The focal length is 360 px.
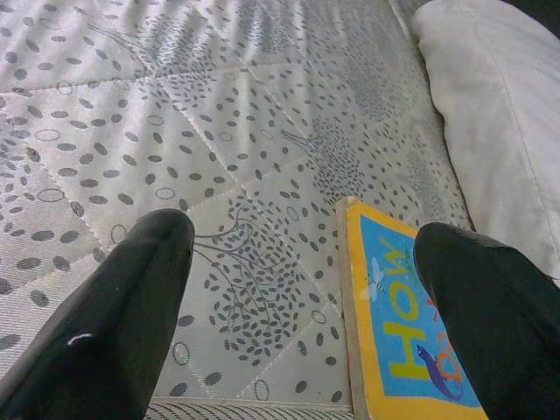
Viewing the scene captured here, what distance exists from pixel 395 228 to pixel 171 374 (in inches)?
8.81

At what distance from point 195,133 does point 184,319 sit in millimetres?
130

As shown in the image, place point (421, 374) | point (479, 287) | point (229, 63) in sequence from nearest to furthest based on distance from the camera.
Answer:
1. point (479, 287)
2. point (421, 374)
3. point (229, 63)

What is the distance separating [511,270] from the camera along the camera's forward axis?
0.07 m

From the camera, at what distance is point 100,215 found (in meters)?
0.19

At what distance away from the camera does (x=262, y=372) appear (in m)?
0.19

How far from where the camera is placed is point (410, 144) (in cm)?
44.2

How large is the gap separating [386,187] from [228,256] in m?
0.20

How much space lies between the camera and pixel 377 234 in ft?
0.98

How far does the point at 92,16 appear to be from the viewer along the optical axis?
25.2 cm

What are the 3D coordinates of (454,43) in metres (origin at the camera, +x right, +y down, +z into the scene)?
(0.264, -0.255, 0.545)

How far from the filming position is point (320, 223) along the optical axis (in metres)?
0.28

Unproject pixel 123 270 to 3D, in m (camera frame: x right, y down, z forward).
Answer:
(-0.030, 0.012, 0.068)

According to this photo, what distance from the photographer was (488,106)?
18.07 inches

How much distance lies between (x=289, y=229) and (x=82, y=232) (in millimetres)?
131

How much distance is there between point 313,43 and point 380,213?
9.15 inches

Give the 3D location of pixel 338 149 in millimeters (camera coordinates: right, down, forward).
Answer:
(53, -57, 341)

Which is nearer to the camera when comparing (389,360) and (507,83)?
(389,360)

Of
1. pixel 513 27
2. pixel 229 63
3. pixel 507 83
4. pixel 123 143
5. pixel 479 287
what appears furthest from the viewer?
pixel 513 27

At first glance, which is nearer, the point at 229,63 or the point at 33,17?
the point at 33,17

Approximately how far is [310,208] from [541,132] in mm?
310

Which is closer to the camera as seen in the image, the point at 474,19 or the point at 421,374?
the point at 421,374

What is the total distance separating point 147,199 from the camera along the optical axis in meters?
0.21
